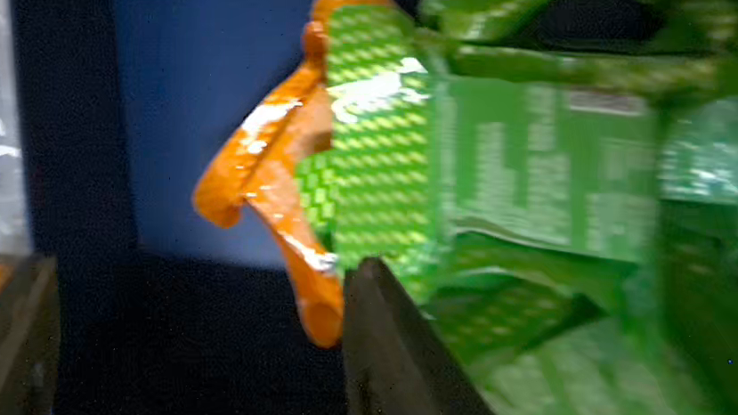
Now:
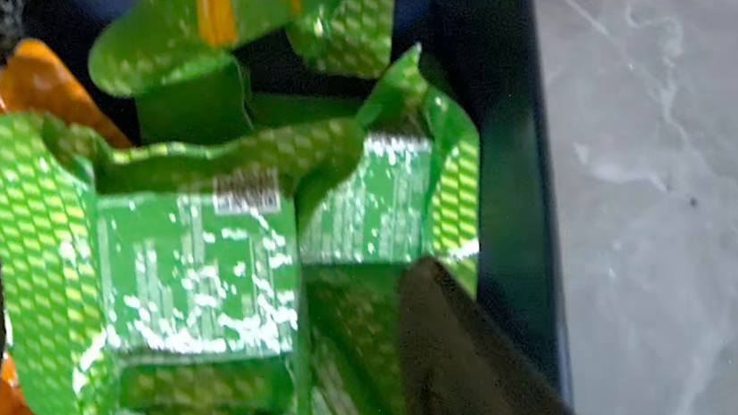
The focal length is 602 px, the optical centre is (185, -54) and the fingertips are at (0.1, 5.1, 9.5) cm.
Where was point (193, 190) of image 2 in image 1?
[545, 85]
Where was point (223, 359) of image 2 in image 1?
[561, 250]
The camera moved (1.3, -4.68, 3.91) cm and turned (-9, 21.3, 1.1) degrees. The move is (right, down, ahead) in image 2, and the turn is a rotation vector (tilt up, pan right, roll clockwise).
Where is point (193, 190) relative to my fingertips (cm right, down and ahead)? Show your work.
In image 1: (545, 85)
Lens distortion: small
Without the rotation = (545, 85) rotated by (9, -21.3, -1.1) degrees = (283, -28)
Shift in y = -28 − 190 = -218 px
Pixels from centre = -28 − (-54) = 26 px
Depth = (focal length × move down − pixels from centre × move ahead) / shift = (602 × (-4.68) − 26 × 3.91) / (-218) = (-2817.36 − 101.66) / (-218) = -2919.02 / (-218) = 13.4 cm
Right of the camera ≈ 0.2 cm
Down from the camera ≈ 5.1 cm
From the fingertips = (right, down, depth) − fingertips = (0.2, 5.1, 13.4) − (0.1, 5.1, 9.5) = (0.1, 0.0, 3.9) cm
Between the fingers? no
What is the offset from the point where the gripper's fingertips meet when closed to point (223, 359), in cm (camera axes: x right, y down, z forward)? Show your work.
In image 1: (561, 250)
Lens distortion: small
Without the rotation = (561, 250) rotated by (9, -21.3, -1.1) degrees = (290, 103)
Shift in y = 103 − 359 = -256 px
Pixels from centre = 103 − (-54) = 157 px
Depth = (focal length × move down − pixels from centre × move ahead) / shift = (602 × (-4.68) − 157 × 3.91) / (-256) = (-2817.36 − 613.87) / (-256) = -3431.23 / (-256) = 13.4 cm
Right of the camera ≈ 0.8 cm
Down from the camera ≈ 8.6 cm
From the fingertips = (right, down, depth) − fingertips = (0.8, 8.6, 13.4) − (0.1, 5.1, 9.5) = (0.7, 3.5, 3.9) cm
Between the fingers? no
